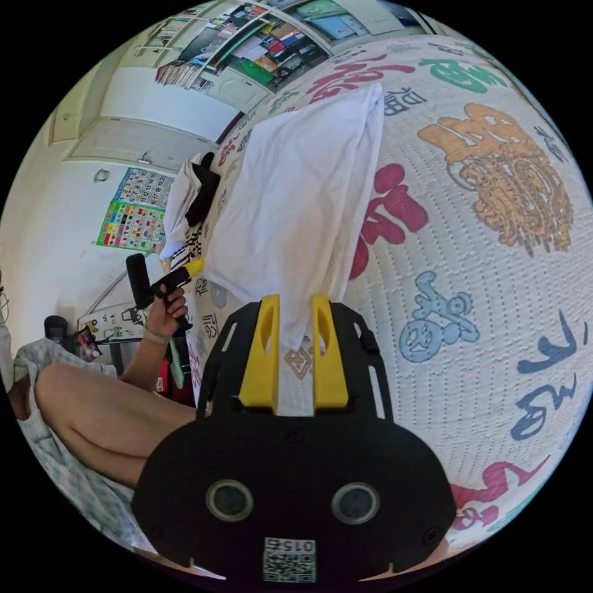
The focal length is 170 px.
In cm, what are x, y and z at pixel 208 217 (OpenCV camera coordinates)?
(-25.0, -24.1, 43.5)

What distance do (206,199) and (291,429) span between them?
1.863 ft

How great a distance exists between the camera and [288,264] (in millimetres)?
206

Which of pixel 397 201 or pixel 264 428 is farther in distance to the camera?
pixel 397 201

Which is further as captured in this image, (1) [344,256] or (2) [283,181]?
(2) [283,181]

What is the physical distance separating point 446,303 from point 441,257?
1.43 inches

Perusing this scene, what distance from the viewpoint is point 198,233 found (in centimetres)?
48.2

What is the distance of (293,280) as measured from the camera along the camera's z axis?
0.201m

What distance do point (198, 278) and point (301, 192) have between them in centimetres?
40.4

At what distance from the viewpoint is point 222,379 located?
6.5 cm

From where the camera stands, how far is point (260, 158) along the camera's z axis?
0.851ft

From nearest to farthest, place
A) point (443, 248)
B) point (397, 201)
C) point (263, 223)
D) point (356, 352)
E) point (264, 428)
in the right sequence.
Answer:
1. point (264, 428)
2. point (356, 352)
3. point (443, 248)
4. point (397, 201)
5. point (263, 223)

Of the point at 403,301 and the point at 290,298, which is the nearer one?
the point at 403,301

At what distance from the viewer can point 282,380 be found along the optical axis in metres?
0.215

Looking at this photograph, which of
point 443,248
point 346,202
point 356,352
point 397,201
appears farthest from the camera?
point 346,202

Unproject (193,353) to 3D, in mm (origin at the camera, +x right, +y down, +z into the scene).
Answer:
(-353, 181, 529)

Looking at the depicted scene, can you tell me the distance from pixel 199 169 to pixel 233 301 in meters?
0.477

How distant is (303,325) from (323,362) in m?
0.119

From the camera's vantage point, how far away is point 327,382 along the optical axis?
2.55 inches

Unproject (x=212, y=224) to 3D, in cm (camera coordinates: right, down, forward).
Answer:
(-21.9, -20.3, 40.7)

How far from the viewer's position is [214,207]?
0.408 meters

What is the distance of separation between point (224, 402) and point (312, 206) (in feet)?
0.666

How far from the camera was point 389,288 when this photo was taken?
13.6 cm
